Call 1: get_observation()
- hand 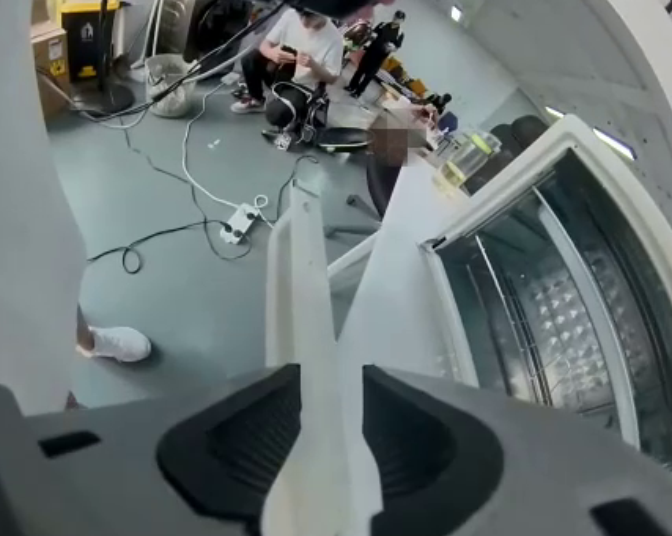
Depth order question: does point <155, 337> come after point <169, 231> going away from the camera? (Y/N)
N.
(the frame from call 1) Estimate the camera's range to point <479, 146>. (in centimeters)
About 42.8 cm.
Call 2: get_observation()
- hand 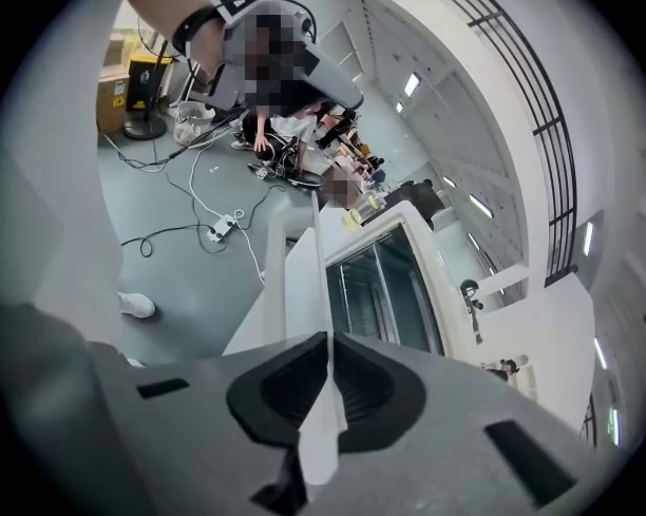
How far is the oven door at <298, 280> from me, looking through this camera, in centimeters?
About 34.6 cm.
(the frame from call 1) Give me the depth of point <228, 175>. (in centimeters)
About 110.1 cm.
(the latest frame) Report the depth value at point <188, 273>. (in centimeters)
About 72.0 cm.
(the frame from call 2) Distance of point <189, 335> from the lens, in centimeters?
About 61.1 cm.
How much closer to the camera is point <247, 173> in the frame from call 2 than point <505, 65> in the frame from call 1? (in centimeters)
253.3 cm.
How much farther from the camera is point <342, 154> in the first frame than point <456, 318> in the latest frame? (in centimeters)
163.1 cm.
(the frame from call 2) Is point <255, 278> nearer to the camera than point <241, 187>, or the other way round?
Point <255, 278>.
